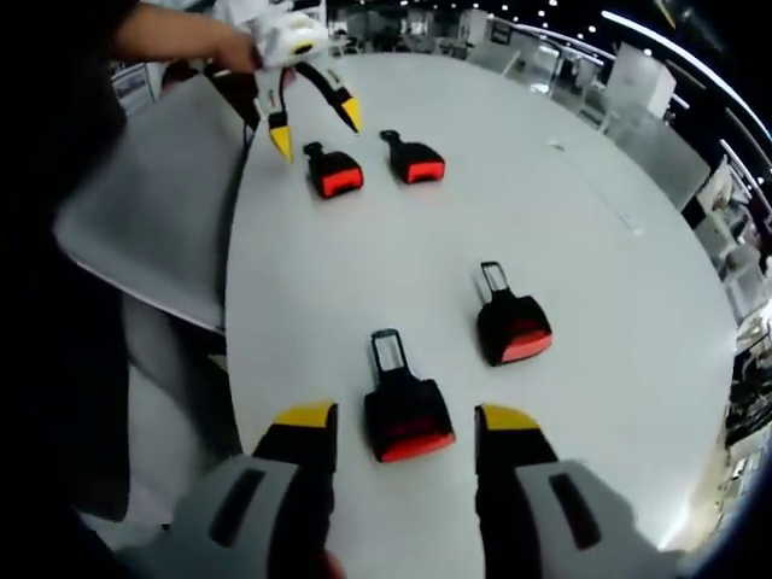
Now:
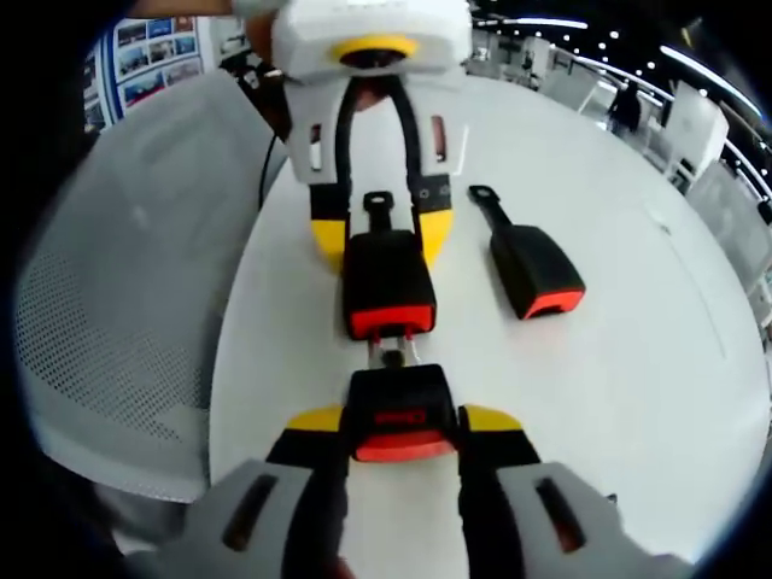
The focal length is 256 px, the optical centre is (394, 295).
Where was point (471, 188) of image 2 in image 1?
[381, 132]
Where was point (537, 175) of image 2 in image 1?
[435, 120]
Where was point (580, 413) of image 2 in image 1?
[456, 225]
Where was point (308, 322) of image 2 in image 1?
[287, 203]
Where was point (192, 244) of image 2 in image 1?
[206, 182]
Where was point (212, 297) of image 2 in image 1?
[221, 213]
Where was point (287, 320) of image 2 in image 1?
[275, 205]
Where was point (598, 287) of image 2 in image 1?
[471, 171]
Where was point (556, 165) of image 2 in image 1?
[455, 113]
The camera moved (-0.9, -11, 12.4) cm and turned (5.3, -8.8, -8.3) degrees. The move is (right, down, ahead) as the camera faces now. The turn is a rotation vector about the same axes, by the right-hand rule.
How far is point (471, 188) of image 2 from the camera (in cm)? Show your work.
Same point in image 1: (381, 132)
Lens distortion: too large to triangulate
Depth by eye ~ 23.6 cm
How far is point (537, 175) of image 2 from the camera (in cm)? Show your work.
Same point in image 1: (435, 120)
Lens distortion: too large to triangulate
Depth by eye ~ 27.4 cm
